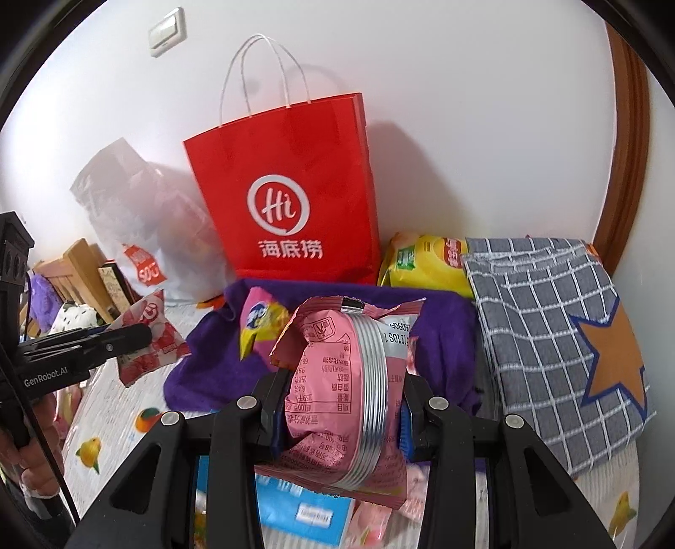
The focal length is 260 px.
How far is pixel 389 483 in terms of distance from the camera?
0.248ft

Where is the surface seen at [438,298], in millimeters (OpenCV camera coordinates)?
(125, 15, 321)

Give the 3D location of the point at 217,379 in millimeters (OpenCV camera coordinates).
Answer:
(-162, 119, 297)

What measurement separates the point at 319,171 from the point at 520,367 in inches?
11.63

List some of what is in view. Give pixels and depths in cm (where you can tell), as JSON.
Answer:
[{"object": "light switch", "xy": [167, 31]}, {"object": "white wall", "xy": [464, 105], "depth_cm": 27.4}, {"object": "pink foil snack pack", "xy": [337, 380], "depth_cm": 7.7}, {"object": "folded grey checked cloth", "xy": [548, 338], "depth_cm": 24.6}]

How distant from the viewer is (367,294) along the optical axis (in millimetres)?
349

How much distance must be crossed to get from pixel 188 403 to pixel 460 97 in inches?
21.27

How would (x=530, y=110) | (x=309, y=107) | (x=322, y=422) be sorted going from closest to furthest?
(x=322, y=422), (x=309, y=107), (x=530, y=110)

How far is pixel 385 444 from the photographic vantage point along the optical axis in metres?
0.074

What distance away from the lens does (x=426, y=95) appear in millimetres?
277

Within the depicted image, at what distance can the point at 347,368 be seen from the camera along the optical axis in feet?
0.259

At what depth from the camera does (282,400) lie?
0.081m

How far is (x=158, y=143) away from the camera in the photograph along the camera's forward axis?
36.3 centimetres

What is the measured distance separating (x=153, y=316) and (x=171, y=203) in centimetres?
26.1

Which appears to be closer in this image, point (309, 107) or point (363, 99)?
point (309, 107)

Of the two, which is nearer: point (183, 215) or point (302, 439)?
point (302, 439)

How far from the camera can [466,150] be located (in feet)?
1.046

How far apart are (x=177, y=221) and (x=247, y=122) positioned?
20.4 cm
